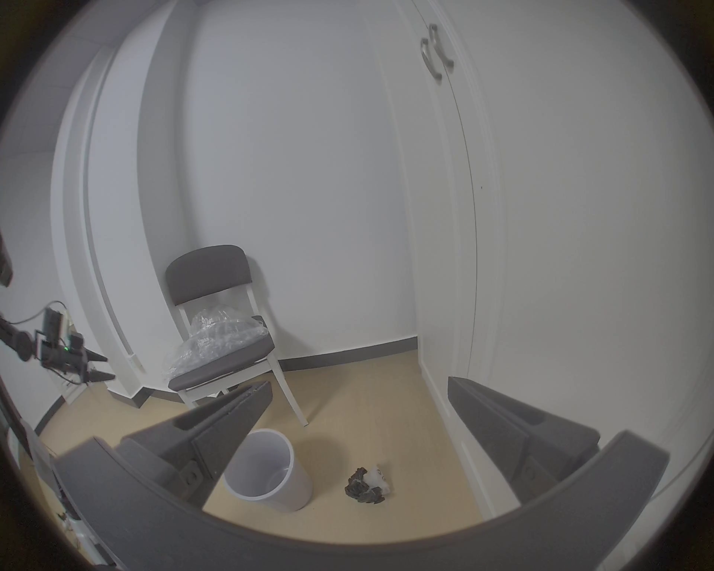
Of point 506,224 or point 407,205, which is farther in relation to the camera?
point 407,205

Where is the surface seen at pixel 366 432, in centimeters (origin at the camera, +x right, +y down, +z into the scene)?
(3.5, 58.0, 65.8)

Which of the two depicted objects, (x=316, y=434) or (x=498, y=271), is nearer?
(x=498, y=271)

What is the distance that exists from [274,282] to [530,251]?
3.148ft

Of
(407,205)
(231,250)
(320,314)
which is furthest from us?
(320,314)

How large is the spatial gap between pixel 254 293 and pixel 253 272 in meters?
0.112

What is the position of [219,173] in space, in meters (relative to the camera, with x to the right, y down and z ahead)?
(-0.662, -0.544, 0.721)

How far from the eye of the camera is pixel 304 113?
66.5cm

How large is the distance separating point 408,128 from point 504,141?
14.27 inches

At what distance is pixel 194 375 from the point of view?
454 millimetres

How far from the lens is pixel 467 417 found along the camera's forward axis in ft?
0.231

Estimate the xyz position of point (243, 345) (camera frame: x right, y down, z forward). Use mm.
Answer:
(-391, 199, 586)

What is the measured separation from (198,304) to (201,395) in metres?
0.537

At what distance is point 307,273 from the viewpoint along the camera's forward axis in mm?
909

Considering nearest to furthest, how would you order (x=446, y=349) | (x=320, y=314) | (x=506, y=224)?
(x=506, y=224) < (x=446, y=349) < (x=320, y=314)

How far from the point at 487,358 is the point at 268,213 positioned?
3.109 ft

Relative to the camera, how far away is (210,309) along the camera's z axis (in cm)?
60.4

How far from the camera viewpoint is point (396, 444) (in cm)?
58.5

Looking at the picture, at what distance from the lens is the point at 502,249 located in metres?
0.229

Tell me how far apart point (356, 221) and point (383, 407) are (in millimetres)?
838

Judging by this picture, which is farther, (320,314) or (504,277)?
(320,314)

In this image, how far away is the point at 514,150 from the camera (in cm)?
15.6

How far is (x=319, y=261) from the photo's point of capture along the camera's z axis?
895mm
